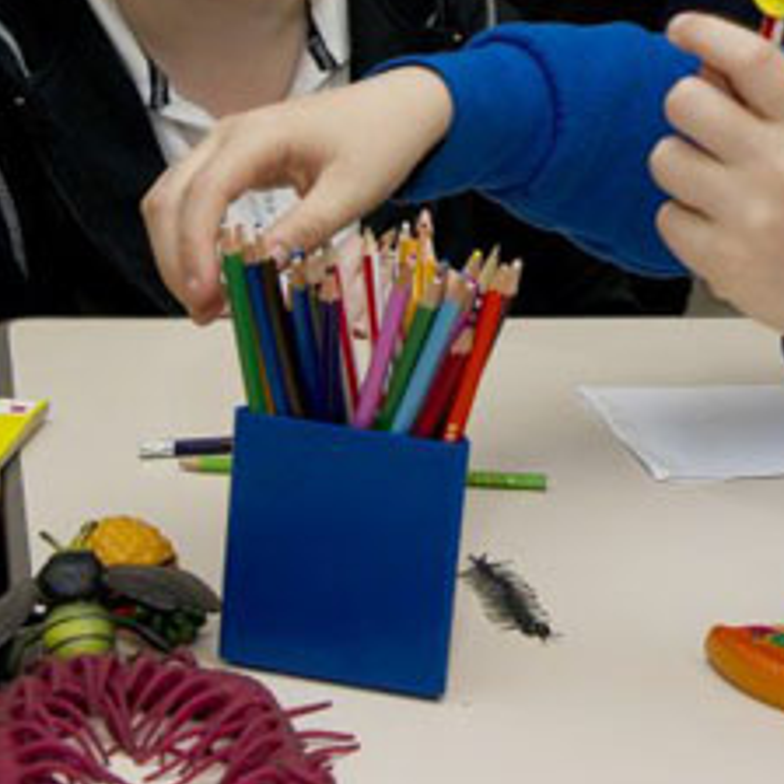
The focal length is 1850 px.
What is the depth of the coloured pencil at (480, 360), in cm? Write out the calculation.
Opposite edges: (509, 262), (446, 442)
Physical size parallel to the image plane ~ 8.2 cm
Apparent size = sqrt((509 - 446)**2 + (442 - 262)**2) = 191 px
Distance from the camera = focal length * physical size / apparent size = 1850 * 8.2 / 191 = 79.4 cm
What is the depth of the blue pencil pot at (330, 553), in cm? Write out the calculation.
Opposite edges: (351, 427), (326, 683)
Physical size parallel to the image plane ~ 11.3 cm
Apparent size = sqrt((351 - 326)**2 + (683 - 427)**2) = 257 px
Distance from the camera = focal length * physical size / apparent size = 1850 * 11.3 / 257 = 81.3 cm
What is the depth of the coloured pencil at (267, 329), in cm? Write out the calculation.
Opposite edges: (256, 261), (284, 416)
Physical size parallel to the image plane ~ 6.8 cm
Apparent size = sqrt((284 - 256)**2 + (416 - 261)**2) = 158 px
Distance from the camera = focal length * physical size / apparent size = 1850 * 6.8 / 158 = 79.6 cm
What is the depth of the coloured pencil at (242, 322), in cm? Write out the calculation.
Opposite edges: (229, 250), (259, 414)
Physical size parallel to the image plane ~ 7.3 cm
Apparent size = sqrt((259 - 229)**2 + (414 - 250)**2) = 167 px
Distance from the camera = focal length * physical size / apparent size = 1850 * 7.3 / 167 = 80.9 cm
